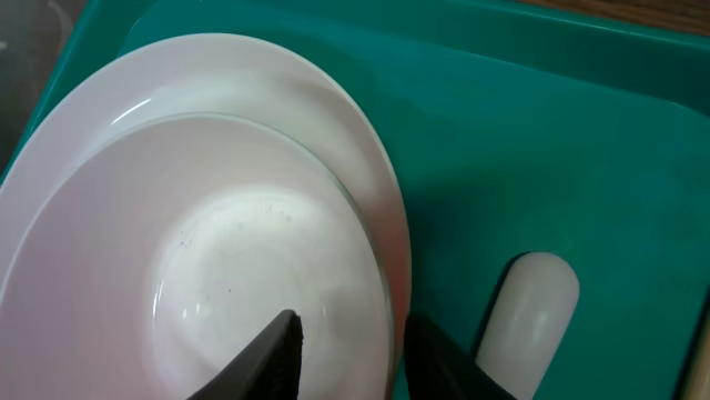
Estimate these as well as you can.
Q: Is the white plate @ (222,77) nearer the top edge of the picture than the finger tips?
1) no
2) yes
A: 2)
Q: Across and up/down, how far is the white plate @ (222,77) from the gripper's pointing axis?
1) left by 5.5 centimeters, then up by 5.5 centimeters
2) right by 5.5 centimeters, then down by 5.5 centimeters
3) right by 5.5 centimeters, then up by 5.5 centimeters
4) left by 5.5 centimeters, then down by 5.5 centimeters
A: 1)
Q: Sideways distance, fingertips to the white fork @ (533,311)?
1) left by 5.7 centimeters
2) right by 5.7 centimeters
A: 2)
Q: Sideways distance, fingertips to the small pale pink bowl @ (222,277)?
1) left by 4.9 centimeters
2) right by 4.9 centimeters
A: 1)
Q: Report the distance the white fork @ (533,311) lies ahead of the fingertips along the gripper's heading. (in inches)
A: 0.6 inches
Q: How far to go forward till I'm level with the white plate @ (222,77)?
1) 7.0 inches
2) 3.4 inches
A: 2)
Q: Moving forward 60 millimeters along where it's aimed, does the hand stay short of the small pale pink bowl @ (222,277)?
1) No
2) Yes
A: 1)
